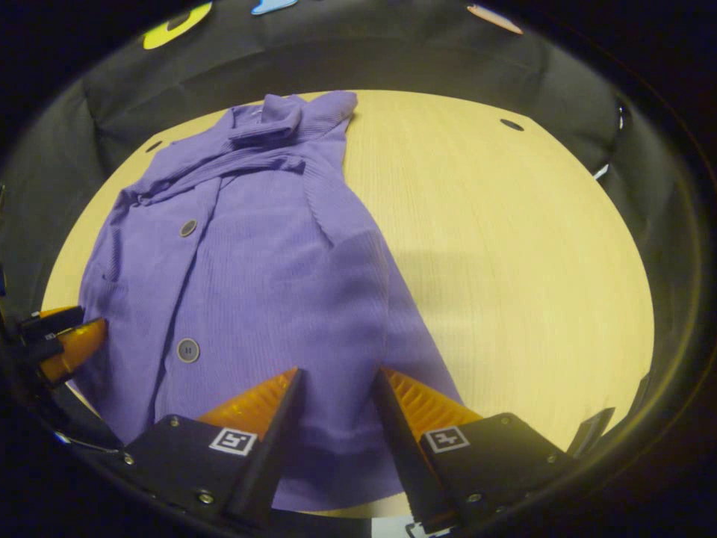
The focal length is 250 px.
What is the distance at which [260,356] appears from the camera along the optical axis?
14.3cm

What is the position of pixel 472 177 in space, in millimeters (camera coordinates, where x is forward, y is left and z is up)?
(234, -131, 118)

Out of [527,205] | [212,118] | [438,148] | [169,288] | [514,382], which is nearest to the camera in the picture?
[514,382]

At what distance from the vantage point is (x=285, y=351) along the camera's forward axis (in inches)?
5.72

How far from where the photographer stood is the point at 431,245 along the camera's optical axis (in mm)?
187

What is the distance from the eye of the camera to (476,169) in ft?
0.797

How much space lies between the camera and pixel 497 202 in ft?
0.702

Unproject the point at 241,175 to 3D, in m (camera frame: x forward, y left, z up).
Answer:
(0.233, 0.132, 0.123)

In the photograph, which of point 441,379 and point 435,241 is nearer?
point 441,379

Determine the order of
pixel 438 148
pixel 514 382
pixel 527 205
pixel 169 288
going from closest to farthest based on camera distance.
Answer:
1. pixel 514 382
2. pixel 169 288
3. pixel 527 205
4. pixel 438 148

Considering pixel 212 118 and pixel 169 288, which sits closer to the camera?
pixel 169 288

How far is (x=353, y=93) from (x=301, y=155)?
0.175m

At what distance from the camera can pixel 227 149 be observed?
0.219m

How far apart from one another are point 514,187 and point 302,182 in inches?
9.54

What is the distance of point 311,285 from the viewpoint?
16.5 cm

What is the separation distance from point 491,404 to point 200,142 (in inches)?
22.11

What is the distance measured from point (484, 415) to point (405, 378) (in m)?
0.075

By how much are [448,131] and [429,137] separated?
0.163 ft

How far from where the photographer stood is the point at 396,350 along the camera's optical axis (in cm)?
14.1

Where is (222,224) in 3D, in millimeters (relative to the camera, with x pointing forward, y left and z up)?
(197, 127, 49)

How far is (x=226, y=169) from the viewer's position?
0.226 meters

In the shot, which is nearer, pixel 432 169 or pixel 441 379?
pixel 441 379

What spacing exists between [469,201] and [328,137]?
182 millimetres
